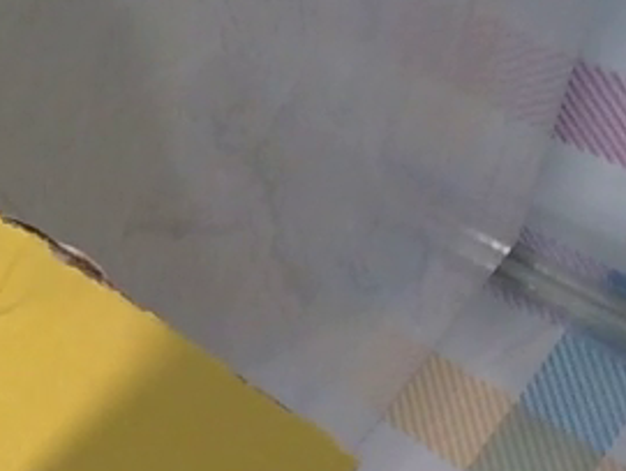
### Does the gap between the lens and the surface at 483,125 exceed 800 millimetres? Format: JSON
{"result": false}

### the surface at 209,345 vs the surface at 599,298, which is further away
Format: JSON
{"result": "surface at 599,298"}

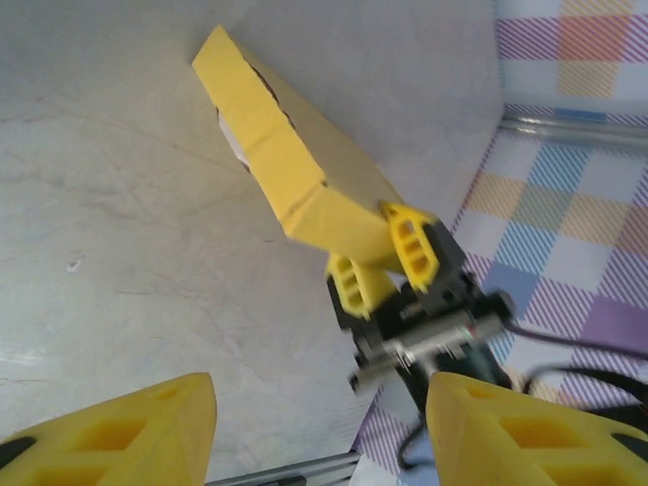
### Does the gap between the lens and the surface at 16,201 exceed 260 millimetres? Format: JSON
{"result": false}

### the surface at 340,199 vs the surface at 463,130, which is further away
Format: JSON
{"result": "surface at 463,130"}

